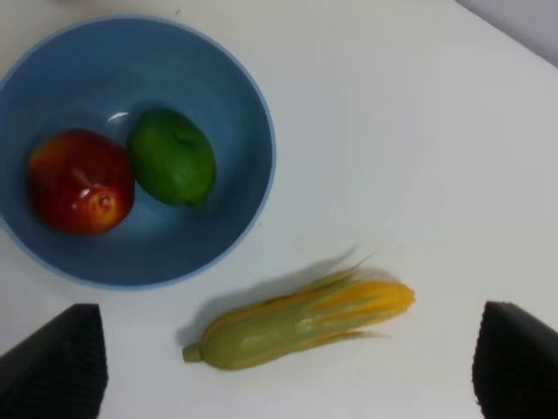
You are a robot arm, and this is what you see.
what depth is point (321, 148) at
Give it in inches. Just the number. 19.4
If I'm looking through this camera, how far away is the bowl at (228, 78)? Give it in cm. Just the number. 40.6
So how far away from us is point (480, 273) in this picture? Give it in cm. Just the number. 49.7
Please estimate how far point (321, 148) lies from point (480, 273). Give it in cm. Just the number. 18.8
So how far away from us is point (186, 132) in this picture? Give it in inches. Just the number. 16.1
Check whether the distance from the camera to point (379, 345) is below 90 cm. Yep
